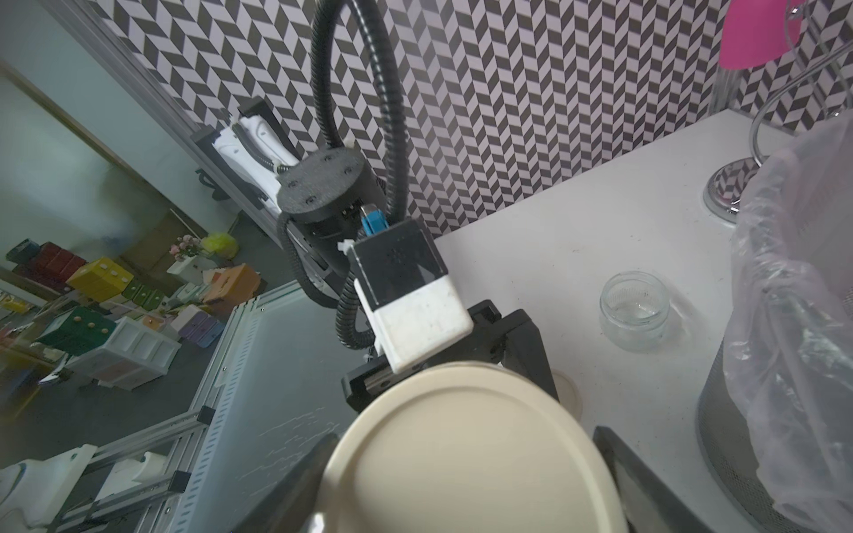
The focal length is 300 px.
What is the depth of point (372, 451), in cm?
8.0
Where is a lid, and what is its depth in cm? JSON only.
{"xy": [466, 452], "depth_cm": 7.8}
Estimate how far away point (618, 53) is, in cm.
56.5
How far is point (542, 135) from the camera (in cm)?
64.4
